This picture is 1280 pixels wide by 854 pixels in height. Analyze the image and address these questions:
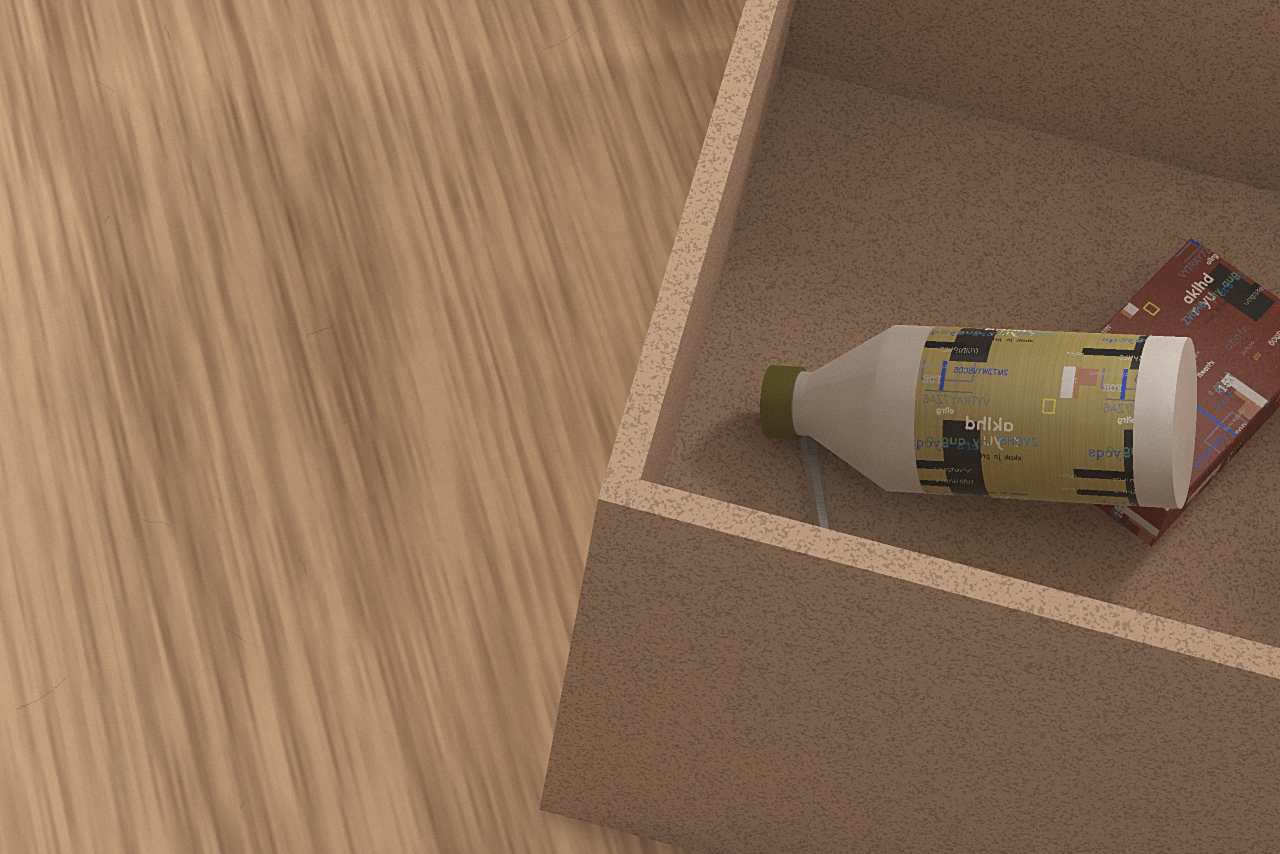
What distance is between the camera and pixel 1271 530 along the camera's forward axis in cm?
123.5

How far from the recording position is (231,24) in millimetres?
1327

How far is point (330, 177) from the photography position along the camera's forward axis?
50.62 inches

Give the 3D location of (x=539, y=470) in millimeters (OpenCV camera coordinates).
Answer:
(-41, 18, 1215)

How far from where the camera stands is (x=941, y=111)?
1341 millimetres

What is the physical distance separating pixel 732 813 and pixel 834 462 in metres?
0.19

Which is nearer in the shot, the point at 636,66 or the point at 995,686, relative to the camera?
the point at 995,686

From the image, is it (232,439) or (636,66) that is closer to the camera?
(232,439)

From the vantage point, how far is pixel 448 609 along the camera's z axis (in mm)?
1174

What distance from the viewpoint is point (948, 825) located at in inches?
41.96

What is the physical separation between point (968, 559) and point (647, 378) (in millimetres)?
277

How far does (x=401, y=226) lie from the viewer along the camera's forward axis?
127.5 cm

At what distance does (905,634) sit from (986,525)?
258 millimetres

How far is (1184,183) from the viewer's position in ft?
4.38

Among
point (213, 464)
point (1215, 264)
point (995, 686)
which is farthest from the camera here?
point (1215, 264)

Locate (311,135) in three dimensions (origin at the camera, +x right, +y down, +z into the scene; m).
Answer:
(-0.142, -0.126, 1.297)

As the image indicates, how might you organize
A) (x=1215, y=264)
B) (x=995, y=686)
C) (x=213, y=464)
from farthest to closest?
(x=1215, y=264) > (x=213, y=464) > (x=995, y=686)

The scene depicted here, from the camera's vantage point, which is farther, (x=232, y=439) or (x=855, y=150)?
(x=855, y=150)

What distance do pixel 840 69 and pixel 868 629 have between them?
430mm

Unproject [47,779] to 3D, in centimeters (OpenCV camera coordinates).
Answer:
(-22.1, 13.1, 111.4)

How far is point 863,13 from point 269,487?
1.111 ft

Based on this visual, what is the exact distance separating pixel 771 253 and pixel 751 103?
21.3cm

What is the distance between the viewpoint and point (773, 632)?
988 mm
